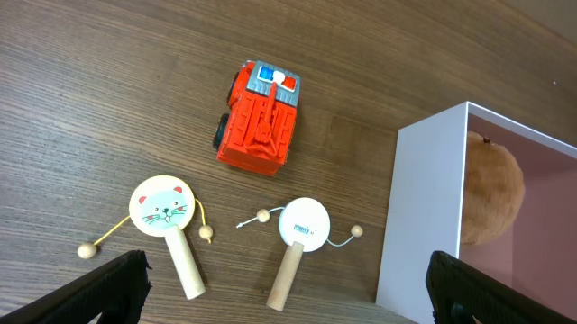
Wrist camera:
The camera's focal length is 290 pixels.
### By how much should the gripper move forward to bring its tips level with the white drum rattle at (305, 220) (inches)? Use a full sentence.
Looking down the gripper's axis, the fingertips are behind the white drum rattle at (305, 220) by 6 in.

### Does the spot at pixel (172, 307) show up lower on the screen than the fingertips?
Yes.

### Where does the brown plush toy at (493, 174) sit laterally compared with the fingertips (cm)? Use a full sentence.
Lining my fingers up with the brown plush toy at (493, 174) takes a sideways move of 18 cm to the right.

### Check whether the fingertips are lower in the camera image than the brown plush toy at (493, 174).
Yes.

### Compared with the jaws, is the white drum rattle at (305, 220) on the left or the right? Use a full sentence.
Measured against the claw, the white drum rattle at (305, 220) lies right.

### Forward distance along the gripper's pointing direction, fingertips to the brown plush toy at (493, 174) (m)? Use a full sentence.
Measured along the approach axis, the fingertips are short of the brown plush toy at (493, 174) by 0.15 m.

